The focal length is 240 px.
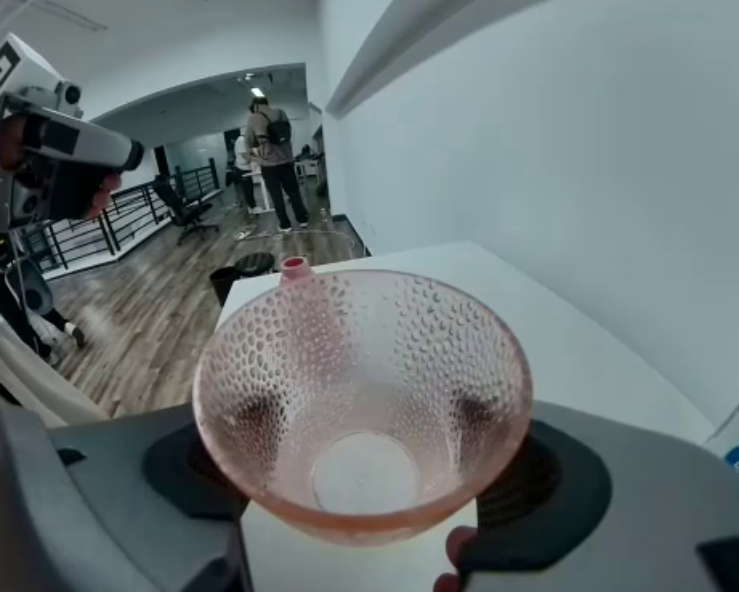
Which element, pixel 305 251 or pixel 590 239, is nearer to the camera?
pixel 590 239

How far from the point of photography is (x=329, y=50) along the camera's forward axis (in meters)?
1.54

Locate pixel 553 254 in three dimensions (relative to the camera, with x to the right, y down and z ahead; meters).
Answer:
(0.384, -0.080, 0.432)

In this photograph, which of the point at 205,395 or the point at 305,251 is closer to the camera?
the point at 205,395

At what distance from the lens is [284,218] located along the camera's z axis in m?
3.10

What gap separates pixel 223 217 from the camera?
4080mm

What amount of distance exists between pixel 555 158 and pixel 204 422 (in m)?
0.60

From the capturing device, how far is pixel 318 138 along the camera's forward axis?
456.0 centimetres

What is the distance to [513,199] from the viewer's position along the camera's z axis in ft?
1.65

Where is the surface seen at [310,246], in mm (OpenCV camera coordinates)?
(-672, -558, 2665)

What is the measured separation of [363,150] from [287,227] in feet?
5.85

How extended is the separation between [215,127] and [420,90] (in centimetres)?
531.9

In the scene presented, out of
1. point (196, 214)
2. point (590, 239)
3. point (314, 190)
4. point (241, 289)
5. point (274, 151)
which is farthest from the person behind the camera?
point (314, 190)

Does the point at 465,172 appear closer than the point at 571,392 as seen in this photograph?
No

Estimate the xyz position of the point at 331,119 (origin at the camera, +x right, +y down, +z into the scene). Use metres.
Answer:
(-0.495, -2.249, 2.636)

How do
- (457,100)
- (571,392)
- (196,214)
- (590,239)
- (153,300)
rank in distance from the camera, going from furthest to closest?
(196,214)
(153,300)
(457,100)
(590,239)
(571,392)

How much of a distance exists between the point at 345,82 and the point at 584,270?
6.306 feet

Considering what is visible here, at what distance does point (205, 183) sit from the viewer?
424.9cm

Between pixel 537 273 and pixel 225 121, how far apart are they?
5.96m

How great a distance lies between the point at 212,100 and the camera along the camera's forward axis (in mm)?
3505

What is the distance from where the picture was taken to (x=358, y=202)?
235.4 cm

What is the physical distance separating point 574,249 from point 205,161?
6.09 meters

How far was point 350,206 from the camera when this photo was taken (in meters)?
2.90
